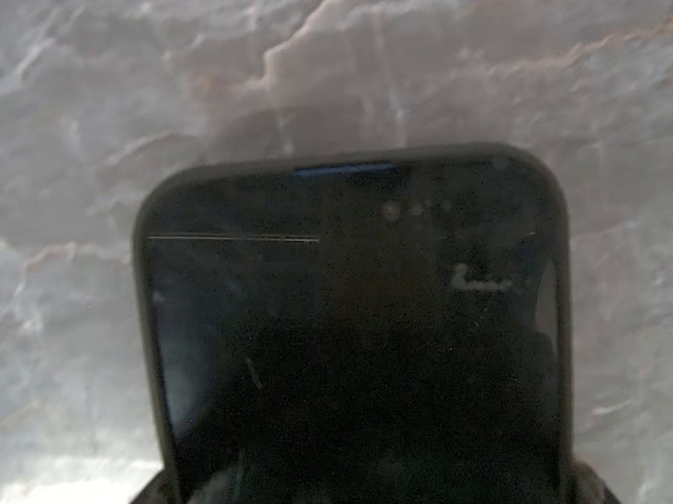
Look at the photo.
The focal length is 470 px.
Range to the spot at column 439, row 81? 8.6 centimeters
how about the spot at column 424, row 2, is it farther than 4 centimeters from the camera Yes
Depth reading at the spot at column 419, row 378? 8.2 centimeters
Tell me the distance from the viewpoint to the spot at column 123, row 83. 9.0 centimeters
